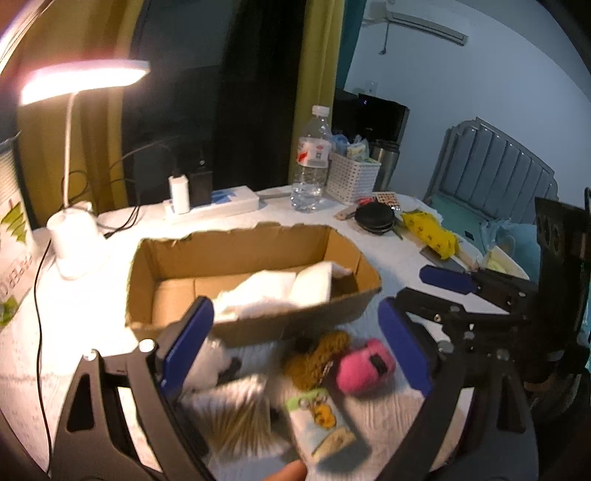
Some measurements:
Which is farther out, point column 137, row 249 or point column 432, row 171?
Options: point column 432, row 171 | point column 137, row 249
point column 432, row 171

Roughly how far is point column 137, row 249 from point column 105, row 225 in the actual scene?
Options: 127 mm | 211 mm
211 mm

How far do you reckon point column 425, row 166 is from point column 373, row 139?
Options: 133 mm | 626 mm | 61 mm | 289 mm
626 mm

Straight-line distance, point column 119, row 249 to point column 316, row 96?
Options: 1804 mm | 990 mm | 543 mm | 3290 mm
990 mm

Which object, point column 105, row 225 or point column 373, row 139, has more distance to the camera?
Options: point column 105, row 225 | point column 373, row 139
point column 373, row 139

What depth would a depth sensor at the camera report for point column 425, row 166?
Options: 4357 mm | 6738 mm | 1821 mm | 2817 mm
1821 mm

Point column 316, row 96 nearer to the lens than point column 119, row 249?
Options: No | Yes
No

